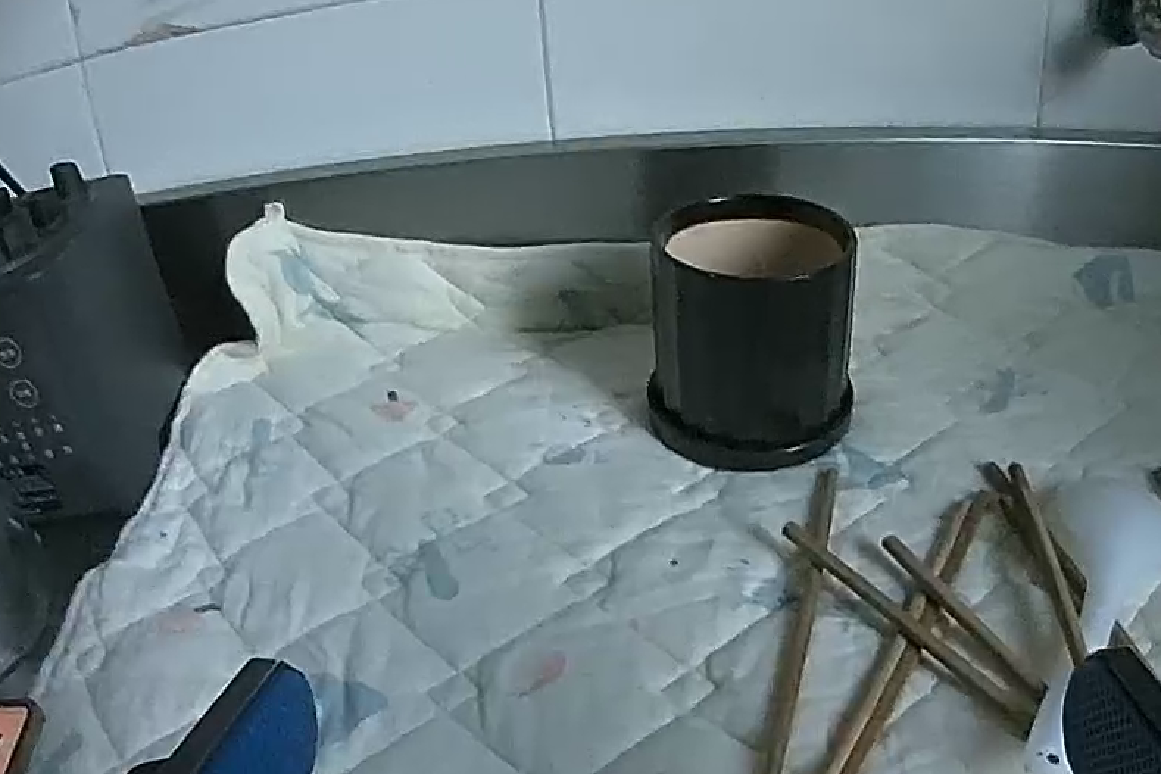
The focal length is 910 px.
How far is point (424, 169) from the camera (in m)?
0.546
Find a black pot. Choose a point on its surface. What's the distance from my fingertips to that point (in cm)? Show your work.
Where the fingertips would meet: at (684, 632), depth ~ 13.1 cm
Black pot: at (754, 280), depth ~ 41.2 cm
Ahead = object depth - fingertip depth = 41.2 - 13.1 = 28.1 cm
Right of the fingertips ~ 3.1 cm
Down from the fingertips ~ -8.7 cm
Total distance = sqrt(ahead**2 + right**2 + down**2) = sqrt(28.1**2 + 3.1**2 + (-8.7)**2) = 29.6 cm
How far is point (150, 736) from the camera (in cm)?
32.3
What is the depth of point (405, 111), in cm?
54.9
